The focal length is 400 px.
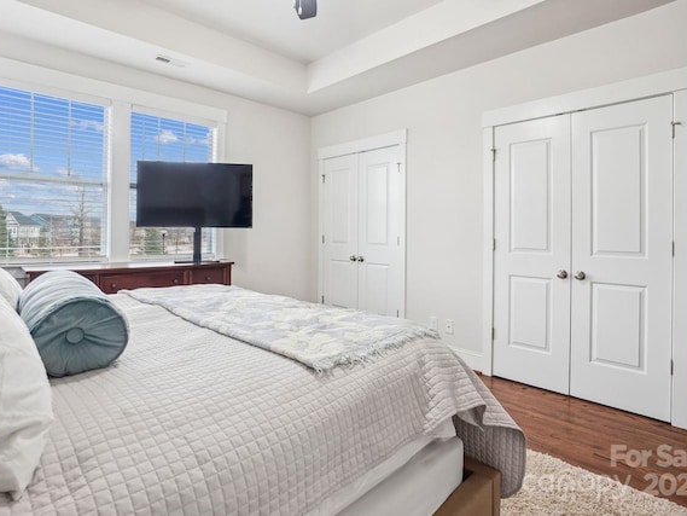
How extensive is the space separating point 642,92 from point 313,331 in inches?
105

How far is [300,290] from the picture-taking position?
193 inches

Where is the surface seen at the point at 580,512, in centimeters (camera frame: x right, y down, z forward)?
(98, 105, 164)

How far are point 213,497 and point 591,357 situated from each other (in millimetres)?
2905

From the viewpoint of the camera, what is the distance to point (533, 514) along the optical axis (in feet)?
5.34

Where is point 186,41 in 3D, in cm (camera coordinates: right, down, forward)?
(-127, -175, 325)

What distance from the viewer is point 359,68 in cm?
357

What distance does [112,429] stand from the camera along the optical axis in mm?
742

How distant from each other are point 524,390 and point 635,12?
8.80 ft

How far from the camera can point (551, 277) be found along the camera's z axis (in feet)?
9.84

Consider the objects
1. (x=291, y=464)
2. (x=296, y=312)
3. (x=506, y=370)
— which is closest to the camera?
(x=291, y=464)

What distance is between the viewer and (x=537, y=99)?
3.04m

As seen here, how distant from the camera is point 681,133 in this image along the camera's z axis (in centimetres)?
241

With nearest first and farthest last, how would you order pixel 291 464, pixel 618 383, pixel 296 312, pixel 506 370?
pixel 291 464, pixel 296 312, pixel 618 383, pixel 506 370

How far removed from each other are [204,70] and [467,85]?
2.32 meters

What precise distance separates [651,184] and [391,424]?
2.51 metres

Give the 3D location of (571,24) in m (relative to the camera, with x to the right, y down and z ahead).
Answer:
(1.57, -1.60, 2.72)

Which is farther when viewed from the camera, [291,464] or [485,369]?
[485,369]

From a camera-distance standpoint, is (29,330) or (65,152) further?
(65,152)

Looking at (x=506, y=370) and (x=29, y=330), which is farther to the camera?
(x=506, y=370)

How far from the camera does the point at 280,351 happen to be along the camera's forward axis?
1.16 metres

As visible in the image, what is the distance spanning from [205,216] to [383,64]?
2082 mm

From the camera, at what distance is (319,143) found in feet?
15.9
